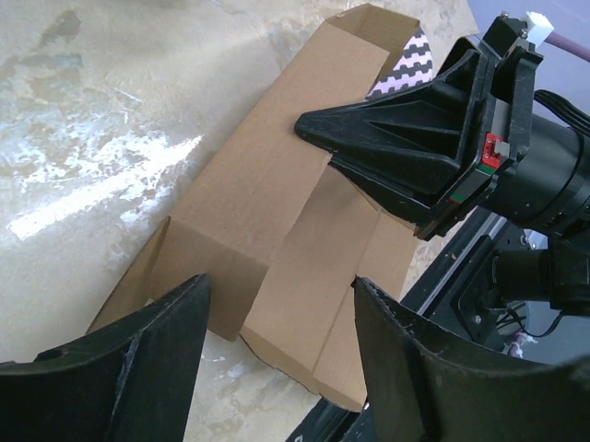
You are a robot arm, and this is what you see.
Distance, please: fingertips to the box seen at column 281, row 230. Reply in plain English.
The separation between the fingertips and the box seen at column 281, row 230 measures 2.2 cm.
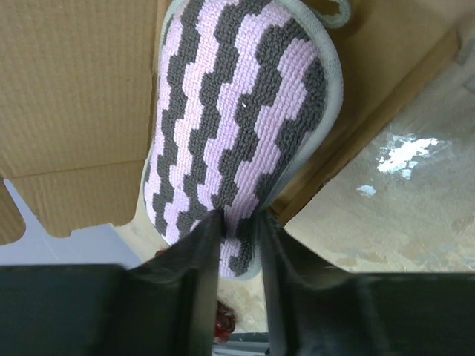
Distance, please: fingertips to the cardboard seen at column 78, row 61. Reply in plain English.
The separation between the fingertips and the cardboard seen at column 78, row 61 measures 11.0 cm.
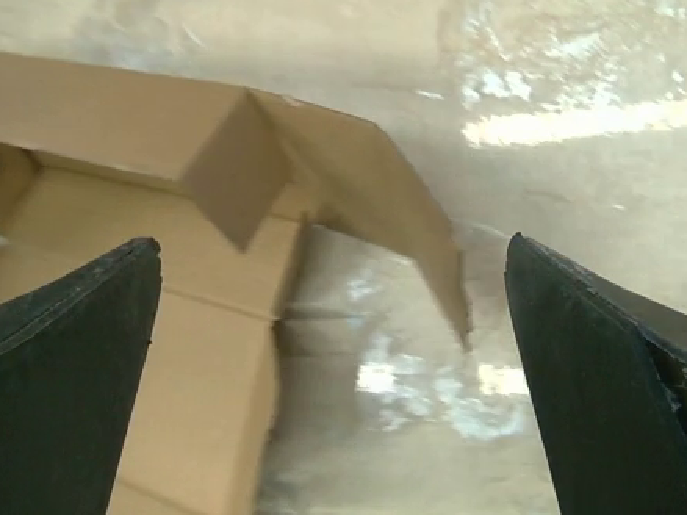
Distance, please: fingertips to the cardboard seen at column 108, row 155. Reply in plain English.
The separation between the fingertips and the cardboard seen at column 108, row 155 measures 10.1 cm.
